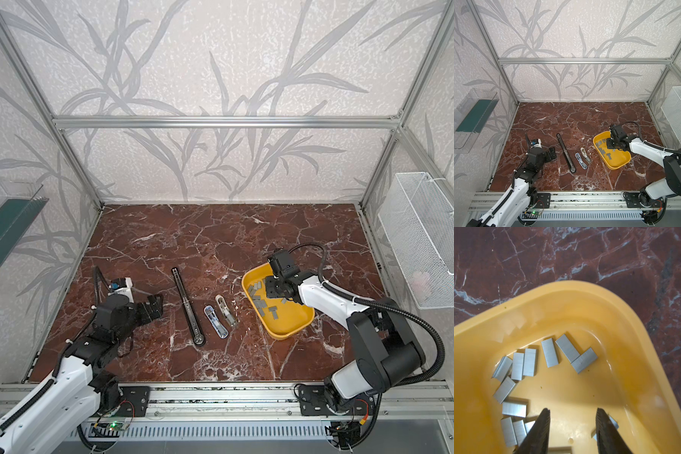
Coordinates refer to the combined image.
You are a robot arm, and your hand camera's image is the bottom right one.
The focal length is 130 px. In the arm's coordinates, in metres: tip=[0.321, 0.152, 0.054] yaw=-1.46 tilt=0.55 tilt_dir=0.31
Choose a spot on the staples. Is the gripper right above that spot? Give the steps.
Staples: at (550, 352)
Where the gripper would land: (574, 395)
Error right in the image ~ -0.025 m
Error up in the image ~ 0.042 m
Image right, in the arm's axes = (cos(yaw), sin(yaw)) = (cos(-1.46), sin(-1.46)) = (0.111, -0.994)
Image up, in the arm's axes = (-sin(yaw), cos(yaw)) = (0.994, 0.111)
Move = error right * image right + error up * image up = -0.025 * (0.111, -0.994) + 0.042 * (0.994, 0.111) = (0.039, 0.030) m
New position = tip + move = (0.321, 0.152) + (0.039, 0.030) = (0.360, 0.182) m
Length of the move = sqrt(0.039**2 + 0.030**2) = 0.049 m
Lined up (within 0.02 m)? 0.049 >= 0.02, so no
